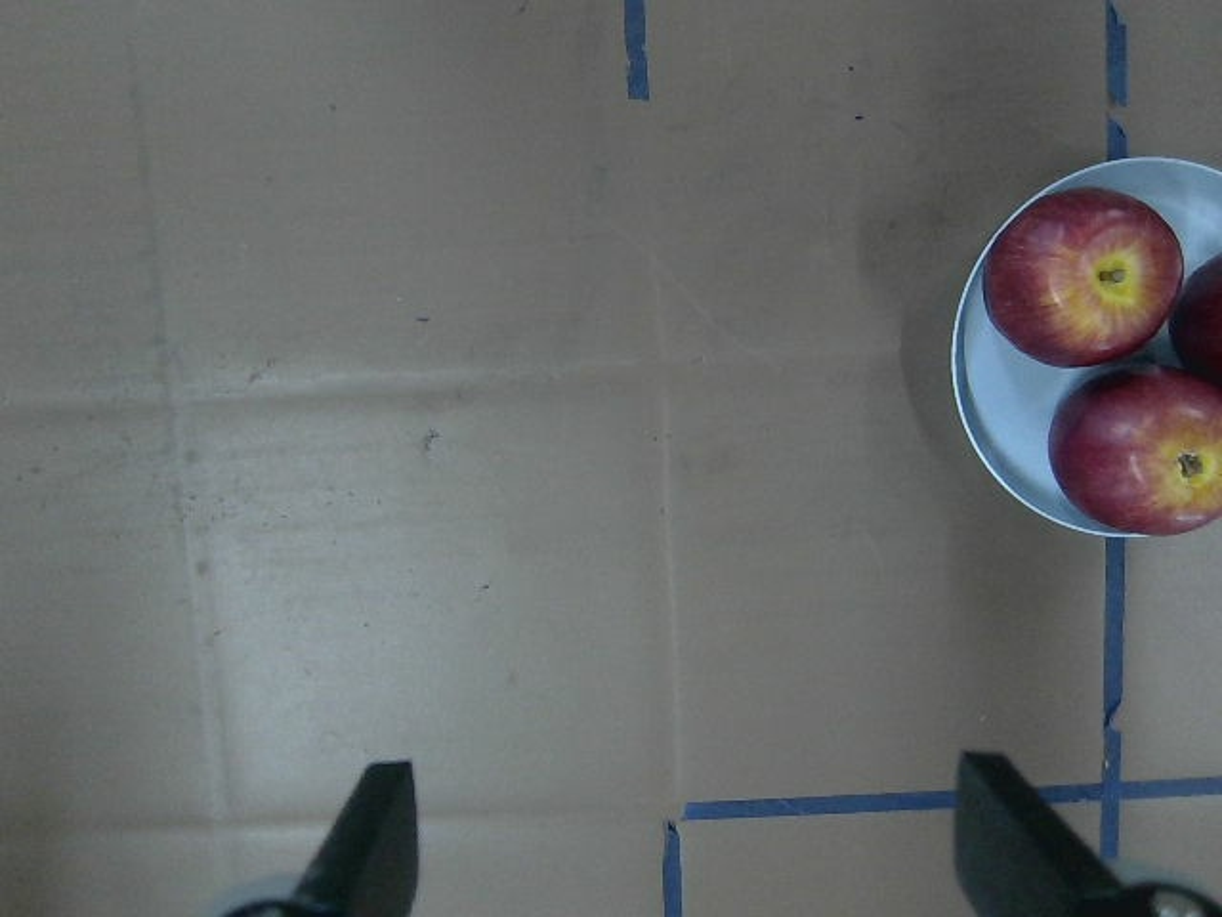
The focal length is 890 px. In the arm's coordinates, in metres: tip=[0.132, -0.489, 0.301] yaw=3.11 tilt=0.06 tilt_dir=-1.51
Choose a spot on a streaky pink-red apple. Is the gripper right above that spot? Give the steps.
Streaky pink-red apple: pixel (1083, 272)
Spot straight below the gripper: (647, 548)
Gap right in the image ≈ 0.184 m
Gap up in the image ≈ 0.125 m
Image right, in the arm's axes = (cos(yaw), sin(yaw)) = (cos(3.11), sin(3.11)) = (-1.000, 0.032)
Image up, in the arm's axes = (-sin(yaw), cos(yaw)) = (-0.032, -1.000)
Move = gap right · image right + gap up · image up = 0.184 · (-1.000, 0.032) + 0.125 · (-0.032, -1.000) = (-0.188, -0.119) m
Target = tip + move = (0.132, -0.489) + (-0.188, -0.119) = (-0.056, -0.608) m
Distance to move = √((-0.188)² + (-0.119)²) = 0.222 m
Lined up (within 0.02 m)? 0.222 ≥ 0.02, so no
